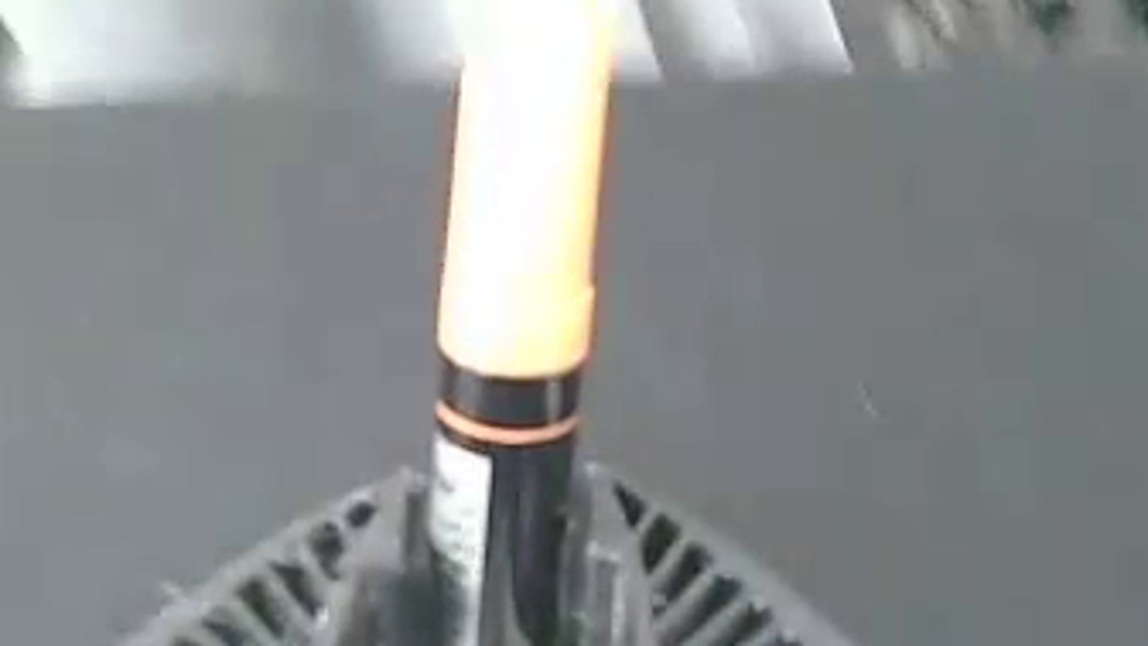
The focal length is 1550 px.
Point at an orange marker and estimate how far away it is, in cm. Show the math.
Location: (534, 83)
Edge pixels: (428, 545), (561, 555)
Apparent span = sqrt((561 - 428)**2 + (555 - 545)**2) = 133 px
Actual span ~ 1.1 cm
Depth = focal length * actual span / apparent span = 1550 * 1.1 / 133 = 12.8 cm
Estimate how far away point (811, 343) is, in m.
0.42
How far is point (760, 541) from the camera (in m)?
0.39
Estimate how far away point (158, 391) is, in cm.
45.4
